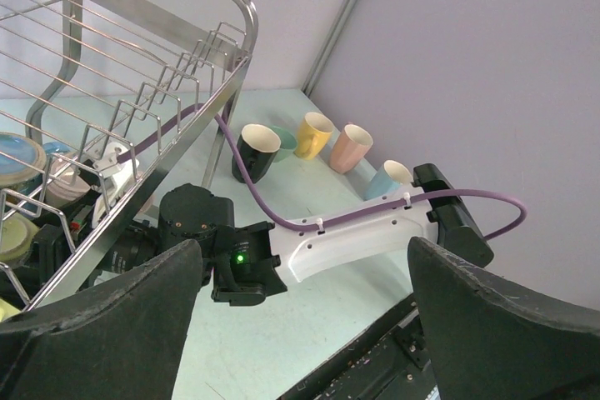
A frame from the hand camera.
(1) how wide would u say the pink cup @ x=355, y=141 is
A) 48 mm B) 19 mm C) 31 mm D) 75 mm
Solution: D
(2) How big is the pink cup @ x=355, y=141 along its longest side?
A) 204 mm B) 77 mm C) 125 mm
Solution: C
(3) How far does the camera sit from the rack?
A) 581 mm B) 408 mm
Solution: B
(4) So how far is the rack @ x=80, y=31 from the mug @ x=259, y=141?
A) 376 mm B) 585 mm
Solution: A
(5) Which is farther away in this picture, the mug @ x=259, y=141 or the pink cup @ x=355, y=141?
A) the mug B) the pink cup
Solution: B
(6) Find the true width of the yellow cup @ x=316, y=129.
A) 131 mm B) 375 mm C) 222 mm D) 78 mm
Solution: D
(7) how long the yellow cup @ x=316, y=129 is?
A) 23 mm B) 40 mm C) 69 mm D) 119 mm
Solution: D
